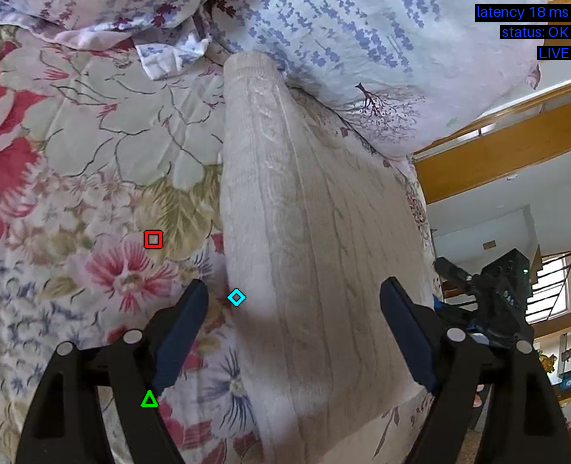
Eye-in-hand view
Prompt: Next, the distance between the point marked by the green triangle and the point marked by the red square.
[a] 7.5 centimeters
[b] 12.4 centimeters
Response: [a]

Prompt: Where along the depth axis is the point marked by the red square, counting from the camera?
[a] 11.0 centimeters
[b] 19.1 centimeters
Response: [a]

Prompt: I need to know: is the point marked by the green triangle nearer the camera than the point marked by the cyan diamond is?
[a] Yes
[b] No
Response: [a]

